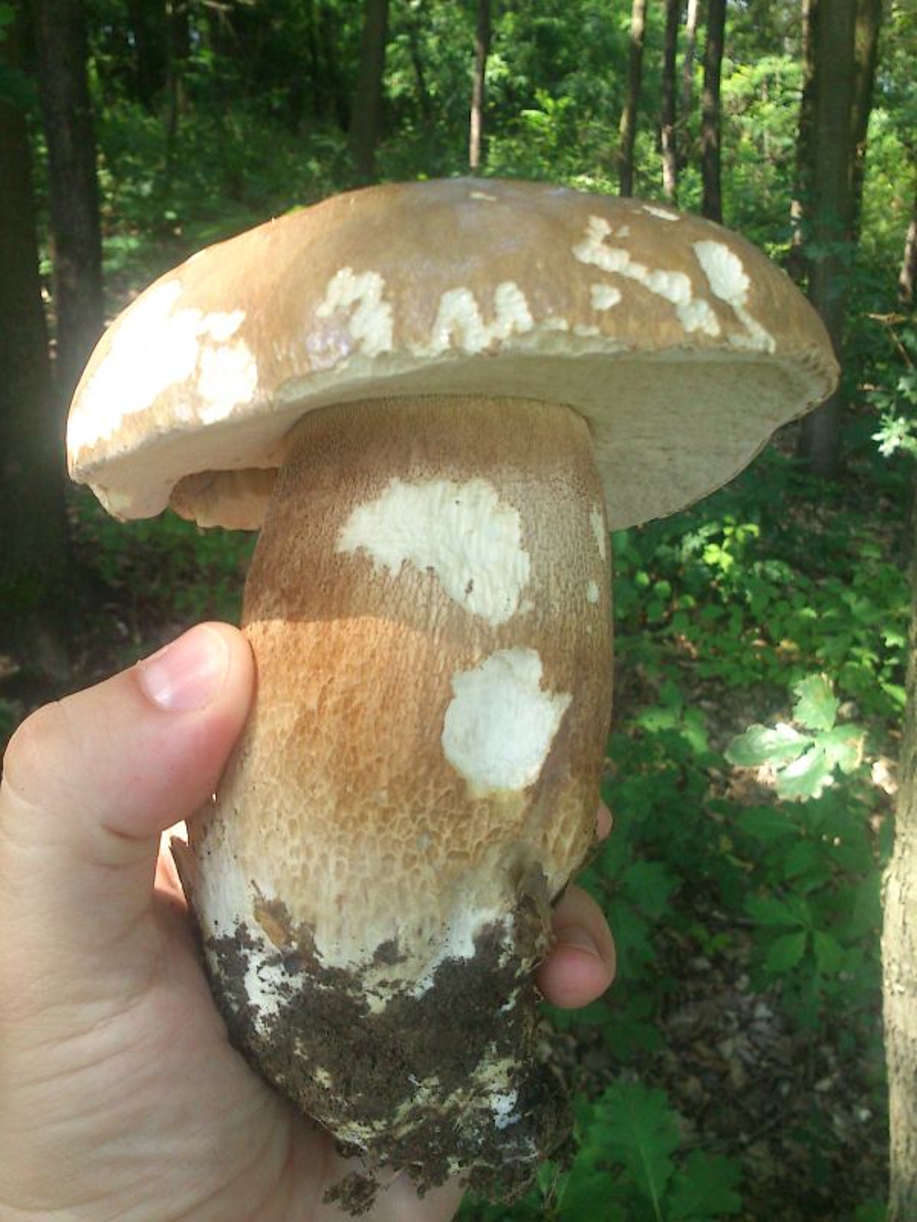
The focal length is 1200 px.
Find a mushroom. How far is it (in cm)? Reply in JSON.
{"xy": [428, 599], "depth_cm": 20.5}
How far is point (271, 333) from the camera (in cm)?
17.7
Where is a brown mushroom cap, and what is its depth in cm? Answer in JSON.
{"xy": [453, 332], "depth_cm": 17.1}
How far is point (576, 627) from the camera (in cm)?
21.3
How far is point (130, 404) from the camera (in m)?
0.189
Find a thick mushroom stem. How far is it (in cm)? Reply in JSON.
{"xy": [411, 776], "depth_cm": 20.0}
